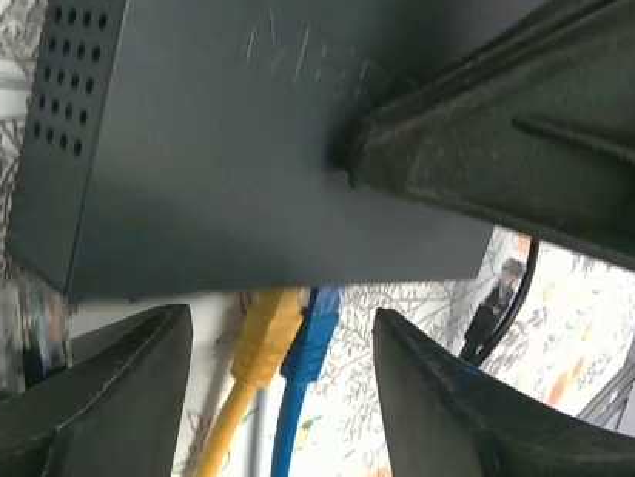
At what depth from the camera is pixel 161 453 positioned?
0.364 feet

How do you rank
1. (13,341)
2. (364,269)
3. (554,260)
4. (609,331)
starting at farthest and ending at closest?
(609,331) > (554,260) > (364,269) > (13,341)

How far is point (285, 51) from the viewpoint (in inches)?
4.57

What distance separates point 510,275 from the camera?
306mm

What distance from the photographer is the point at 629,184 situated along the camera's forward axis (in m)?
0.138

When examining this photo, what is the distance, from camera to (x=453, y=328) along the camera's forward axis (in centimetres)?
28.4

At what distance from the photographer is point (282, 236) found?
132mm

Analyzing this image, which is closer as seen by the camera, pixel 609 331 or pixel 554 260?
pixel 554 260

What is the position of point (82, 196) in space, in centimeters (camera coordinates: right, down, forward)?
(-3.7, -0.7, 9.4)

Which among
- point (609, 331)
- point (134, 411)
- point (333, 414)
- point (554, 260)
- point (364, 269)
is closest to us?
point (134, 411)

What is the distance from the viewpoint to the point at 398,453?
11.0 centimetres

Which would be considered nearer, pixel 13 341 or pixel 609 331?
pixel 13 341

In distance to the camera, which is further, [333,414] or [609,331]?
[609,331]

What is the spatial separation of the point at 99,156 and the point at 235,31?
3.3 centimetres

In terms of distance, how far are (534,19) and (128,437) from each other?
117mm

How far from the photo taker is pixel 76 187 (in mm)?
95

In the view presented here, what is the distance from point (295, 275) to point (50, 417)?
0.231ft

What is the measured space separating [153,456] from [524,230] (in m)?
0.092

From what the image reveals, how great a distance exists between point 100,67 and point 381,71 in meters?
0.069

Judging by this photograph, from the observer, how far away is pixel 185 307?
141 millimetres

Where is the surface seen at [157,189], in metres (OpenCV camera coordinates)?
(-0.028, -0.009, 0.104)

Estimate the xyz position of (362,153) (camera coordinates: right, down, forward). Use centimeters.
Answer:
(0.9, -1.8, 12.9)

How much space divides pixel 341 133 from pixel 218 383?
0.262ft
